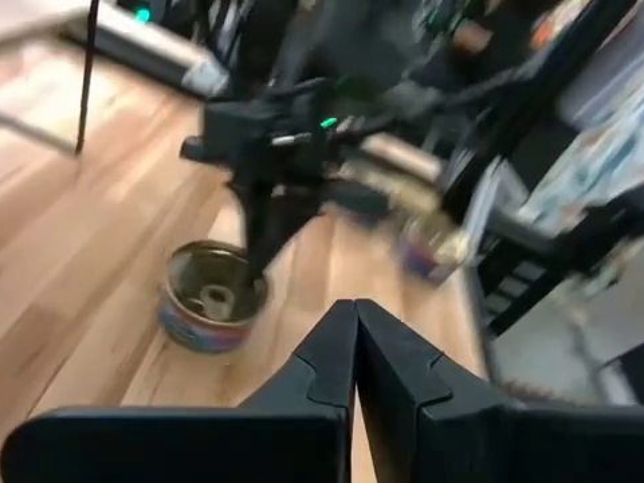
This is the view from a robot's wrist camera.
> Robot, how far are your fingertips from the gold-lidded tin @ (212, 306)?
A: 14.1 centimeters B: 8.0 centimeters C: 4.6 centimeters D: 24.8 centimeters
D
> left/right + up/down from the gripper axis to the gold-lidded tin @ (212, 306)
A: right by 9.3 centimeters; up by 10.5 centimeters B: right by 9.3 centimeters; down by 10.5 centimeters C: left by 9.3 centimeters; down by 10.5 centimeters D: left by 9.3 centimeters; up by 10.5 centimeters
C
